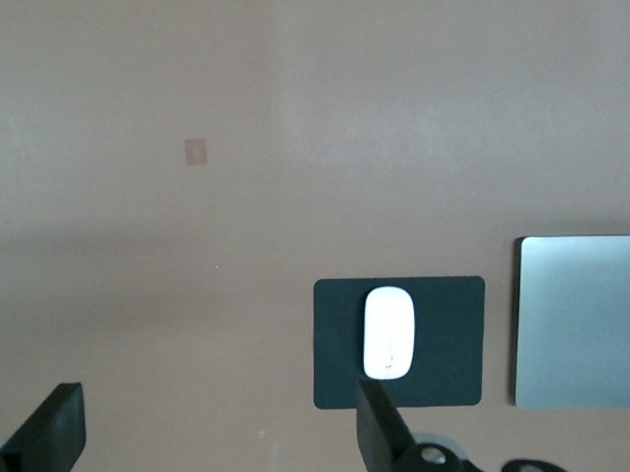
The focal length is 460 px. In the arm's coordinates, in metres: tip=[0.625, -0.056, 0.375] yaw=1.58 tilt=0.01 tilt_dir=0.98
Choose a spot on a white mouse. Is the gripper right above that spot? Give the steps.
White mouse: pixel (389, 314)
Where the gripper would land: (240, 236)
Gap right in the picture ≈ 0.175 m
Gap up in the picture ≈ -0.096 m
Picture right, in the arm's axes = (cos(yaw), sin(yaw)) = (cos(1.58), sin(1.58)) = (-0.009, 1.000)
Picture up, in the arm's axes = (-sin(yaw), cos(yaw)) = (-1.000, -0.009)
Move = gap right × picture right + gap up × picture up = 0.175 × (-0.009, 1.000) + (-0.096) × (-1.000, -0.009) = (0.094, 0.176) m
Target = tip + move = (0.625, -0.056) + (0.094, 0.176) = (0.719, 0.120) m
Distance to move = √(0.094² + 0.176²) = 0.200 m
Lined up (within 0.02 m)? 0.200 ≥ 0.02, so no
